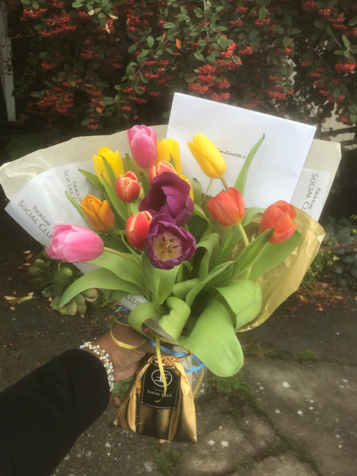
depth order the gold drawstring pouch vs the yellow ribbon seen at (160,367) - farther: The gold drawstring pouch
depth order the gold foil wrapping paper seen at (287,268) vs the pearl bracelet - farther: The pearl bracelet
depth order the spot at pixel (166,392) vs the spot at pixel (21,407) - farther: The spot at pixel (166,392)
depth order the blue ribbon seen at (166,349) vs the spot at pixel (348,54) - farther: The spot at pixel (348,54)
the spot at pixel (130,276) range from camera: 0.509m
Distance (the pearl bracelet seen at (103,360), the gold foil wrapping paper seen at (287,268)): 0.278m
